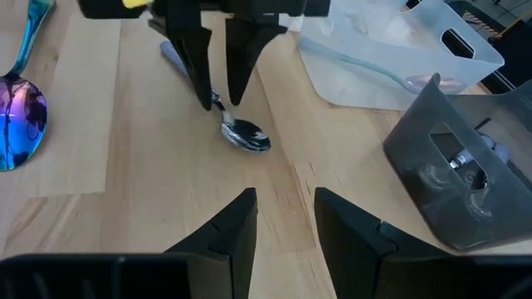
fingertips—the spoon located at (22, 102) distance?
[1] 0.102 m
[2] 0.400 m
[3] 0.201 m
[4] 0.793 m
Answer: [3]
